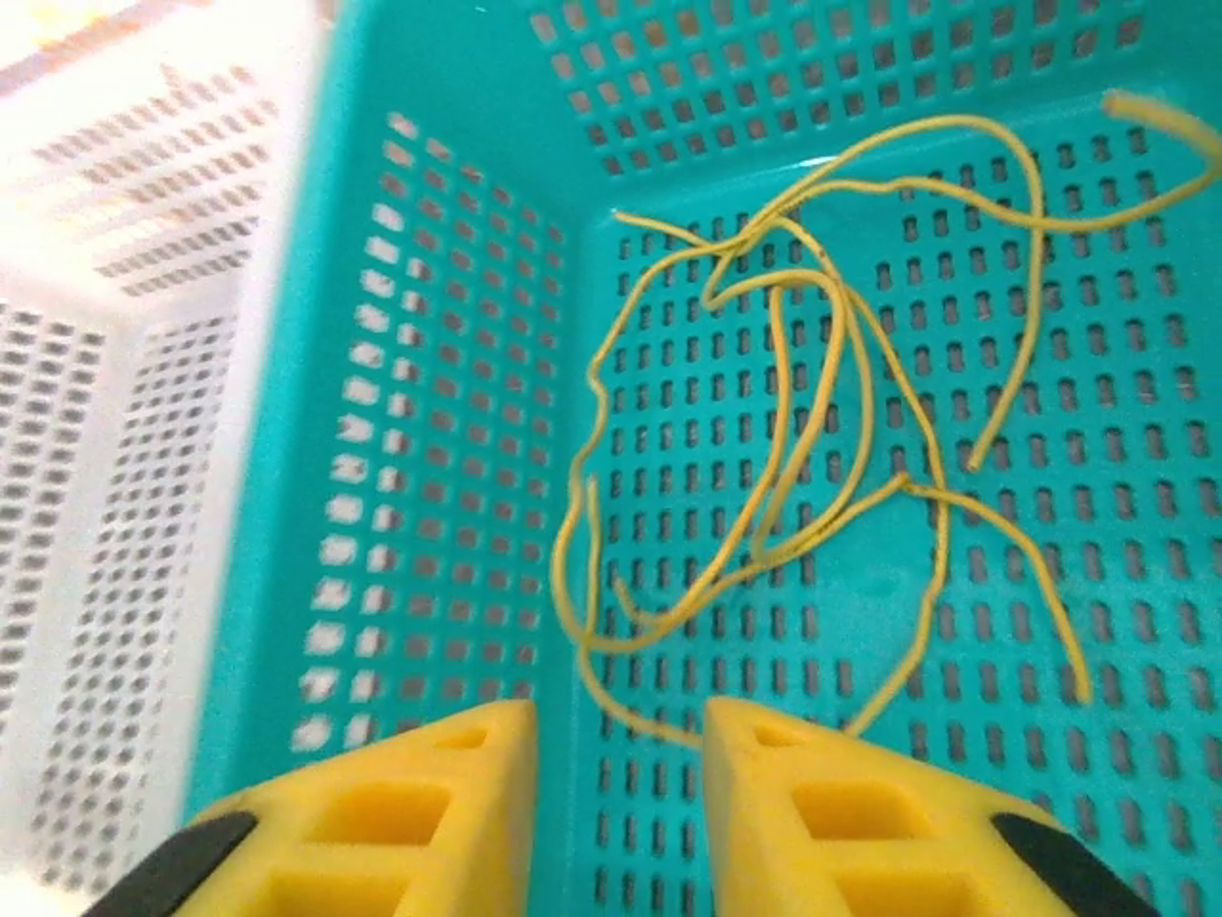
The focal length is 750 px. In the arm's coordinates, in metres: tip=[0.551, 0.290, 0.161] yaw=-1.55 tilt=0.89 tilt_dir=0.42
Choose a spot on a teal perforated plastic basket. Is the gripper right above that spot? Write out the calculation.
Teal perforated plastic basket: at (440, 285)
Spot straight below the gripper: (826, 727)
Offset right in the picture ~ -0.087 m
Offset up in the picture ~ 0.124 m
Picture right, in the arm's axes = (cos(yaw), sin(yaw)) = (cos(-1.55), sin(-1.55)) = (0.021, -1.000)
Picture up, in the arm's axes = (-sin(yaw), cos(yaw)) = (1.000, 0.021)
Move = offset right * picture right + offset up * picture up = -0.087 * (0.021, -1.000) + 0.124 * (1.000, 0.021) = (0.122, 0.090) m
New position = tip + move = (0.551, 0.290) + (0.122, 0.090) = (0.673, 0.380) m
Distance to move = sqrt(0.122**2 + 0.090**2) = 0.152 m
Lined up (within 0.02 m)? 0.152 >= 0.02, so no
